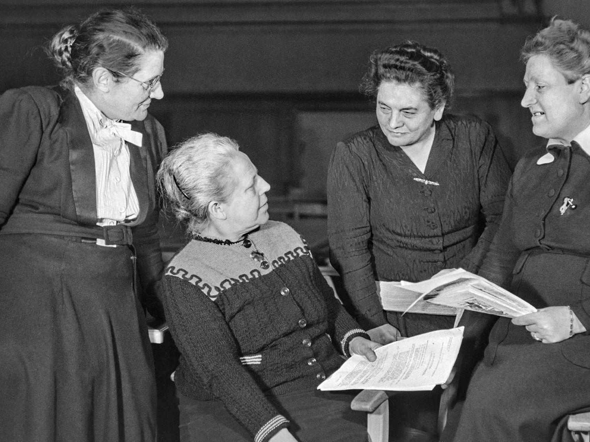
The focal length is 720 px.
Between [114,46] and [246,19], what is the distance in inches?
51.3

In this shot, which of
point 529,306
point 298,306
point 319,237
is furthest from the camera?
point 319,237

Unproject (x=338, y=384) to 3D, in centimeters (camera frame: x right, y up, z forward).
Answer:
(10, -37, 161)

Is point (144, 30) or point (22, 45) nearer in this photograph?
point (144, 30)

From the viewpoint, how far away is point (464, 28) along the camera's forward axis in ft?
9.16

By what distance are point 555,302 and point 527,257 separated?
14cm

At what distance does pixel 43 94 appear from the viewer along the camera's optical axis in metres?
1.68

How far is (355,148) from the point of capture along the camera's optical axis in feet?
7.03

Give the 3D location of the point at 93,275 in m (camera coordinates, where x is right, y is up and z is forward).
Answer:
(-0.48, -0.13, 1.75)

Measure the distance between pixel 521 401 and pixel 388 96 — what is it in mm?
871

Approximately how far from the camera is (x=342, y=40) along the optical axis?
2.88 meters

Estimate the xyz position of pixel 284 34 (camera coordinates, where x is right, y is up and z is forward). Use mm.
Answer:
(-43, 756, 2920)

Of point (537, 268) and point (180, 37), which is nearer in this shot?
point (537, 268)

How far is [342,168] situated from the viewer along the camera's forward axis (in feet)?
6.99

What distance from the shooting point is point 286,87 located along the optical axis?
2949 millimetres

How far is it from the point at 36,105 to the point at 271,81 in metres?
1.42

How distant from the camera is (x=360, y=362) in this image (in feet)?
5.80

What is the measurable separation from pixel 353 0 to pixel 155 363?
1584 mm

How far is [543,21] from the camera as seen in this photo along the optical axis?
2.69 meters

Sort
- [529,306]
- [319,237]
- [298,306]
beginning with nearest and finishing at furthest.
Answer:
1. [529,306]
2. [298,306]
3. [319,237]

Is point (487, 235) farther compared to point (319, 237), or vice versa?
point (319, 237)

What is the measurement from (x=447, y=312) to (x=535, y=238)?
17.7 inches

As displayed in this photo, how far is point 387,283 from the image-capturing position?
215 cm
